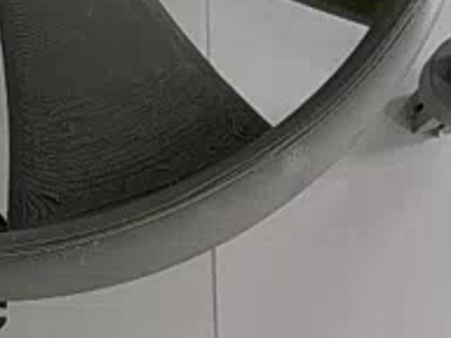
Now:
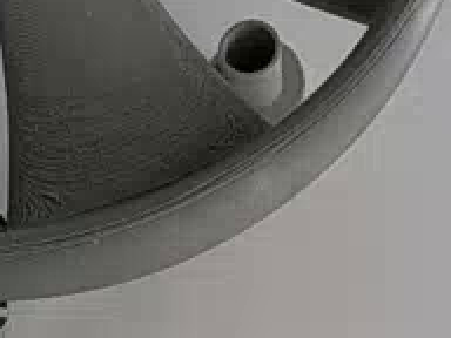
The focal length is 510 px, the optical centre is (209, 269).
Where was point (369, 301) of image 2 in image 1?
out of view
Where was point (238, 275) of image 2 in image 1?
[430, 246]
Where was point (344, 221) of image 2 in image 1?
out of view
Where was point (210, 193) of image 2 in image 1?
moved
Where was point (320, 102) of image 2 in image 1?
on the gripper
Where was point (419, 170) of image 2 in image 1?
out of view
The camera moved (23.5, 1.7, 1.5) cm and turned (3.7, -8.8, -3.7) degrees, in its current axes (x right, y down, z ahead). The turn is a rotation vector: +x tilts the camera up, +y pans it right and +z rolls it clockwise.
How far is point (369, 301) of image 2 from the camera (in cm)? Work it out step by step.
Match in image 1: out of view, so can't triangulate
Depth ≈ 37.5 cm
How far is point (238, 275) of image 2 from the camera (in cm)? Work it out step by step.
Match in image 1: (430, 246)
Lens distortion: small
Without the rotation = (430, 246) rotated by (-3.7, 8.8, 3.7) degrees = (531, 297)
Shift in x = 531 − 238 = 293 px
Pixels from centre = 531 − 209 = 322 px
Depth = (focal length × move right − pixels from centre × move ahead) / shift = (510 × 23.5 − 322 × 1.5) / 293 = (11985 − 483) / 293 = 11502 / 293 = 39.3 cm
